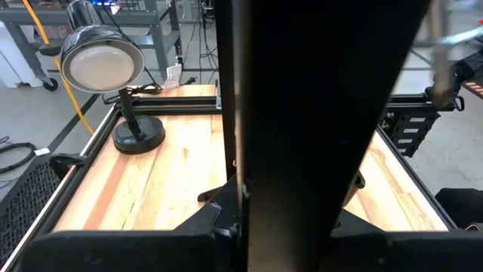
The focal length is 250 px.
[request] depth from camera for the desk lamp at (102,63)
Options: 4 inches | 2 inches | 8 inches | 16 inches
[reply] 16 inches
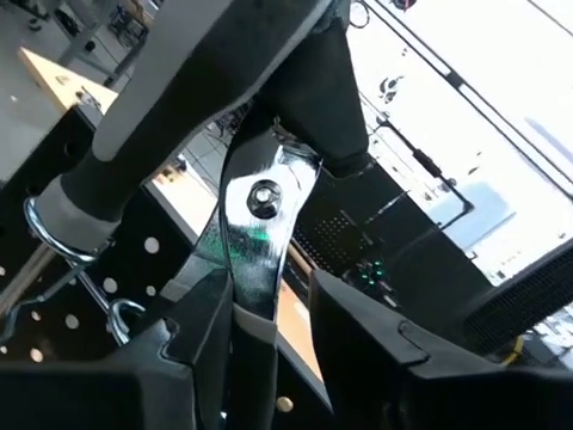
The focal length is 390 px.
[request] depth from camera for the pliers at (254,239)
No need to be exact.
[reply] 5 inches
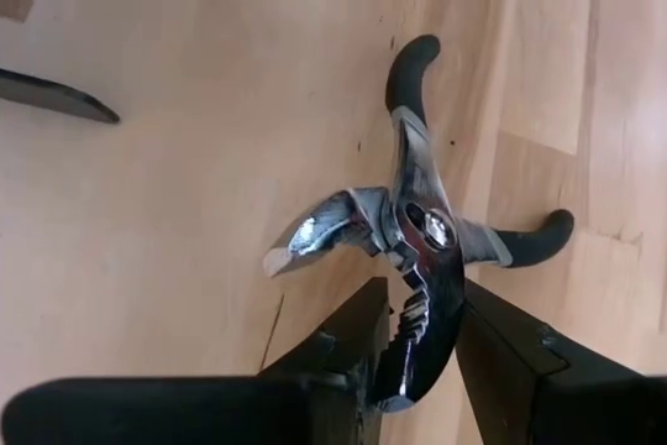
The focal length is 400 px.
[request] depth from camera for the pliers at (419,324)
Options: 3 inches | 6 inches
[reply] 3 inches
